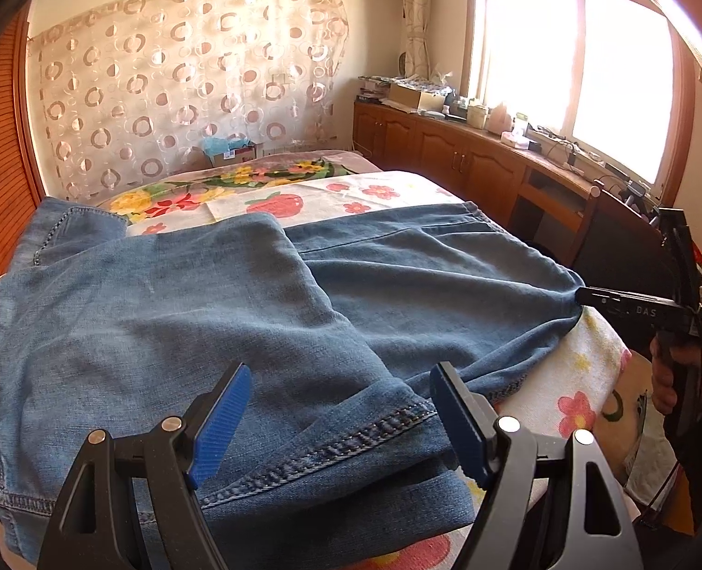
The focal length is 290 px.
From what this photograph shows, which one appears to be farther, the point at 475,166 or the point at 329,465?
the point at 475,166

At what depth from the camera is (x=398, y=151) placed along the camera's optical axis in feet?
5.595

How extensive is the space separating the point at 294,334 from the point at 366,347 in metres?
0.042

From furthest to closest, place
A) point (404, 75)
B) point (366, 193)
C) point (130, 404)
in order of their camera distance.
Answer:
1. point (404, 75)
2. point (366, 193)
3. point (130, 404)

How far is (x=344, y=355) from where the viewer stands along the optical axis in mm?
151

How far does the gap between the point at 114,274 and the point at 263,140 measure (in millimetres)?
1937

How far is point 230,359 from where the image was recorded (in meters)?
0.148

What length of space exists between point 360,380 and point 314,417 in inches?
1.16

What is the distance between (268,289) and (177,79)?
194.9 cm

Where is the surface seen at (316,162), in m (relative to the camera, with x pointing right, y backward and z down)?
(-0.163, -1.295, -0.593)

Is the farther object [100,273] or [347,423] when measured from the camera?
[100,273]

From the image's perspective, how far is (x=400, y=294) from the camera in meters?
0.240

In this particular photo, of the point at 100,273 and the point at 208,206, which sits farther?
the point at 208,206

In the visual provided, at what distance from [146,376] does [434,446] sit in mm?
159

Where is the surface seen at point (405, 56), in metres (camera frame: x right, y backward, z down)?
(0.426, -1.608, -1.715)

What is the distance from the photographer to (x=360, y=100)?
1844 millimetres

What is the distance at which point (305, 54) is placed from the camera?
1.474 meters

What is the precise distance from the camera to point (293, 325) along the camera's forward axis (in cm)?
17.9

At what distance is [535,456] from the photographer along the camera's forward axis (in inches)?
2.12

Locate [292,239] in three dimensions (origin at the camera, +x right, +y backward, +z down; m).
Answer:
(-0.061, -0.293, -0.048)

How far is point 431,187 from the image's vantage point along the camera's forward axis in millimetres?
450

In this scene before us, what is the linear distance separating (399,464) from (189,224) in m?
0.342

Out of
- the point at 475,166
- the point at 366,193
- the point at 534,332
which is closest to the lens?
the point at 534,332
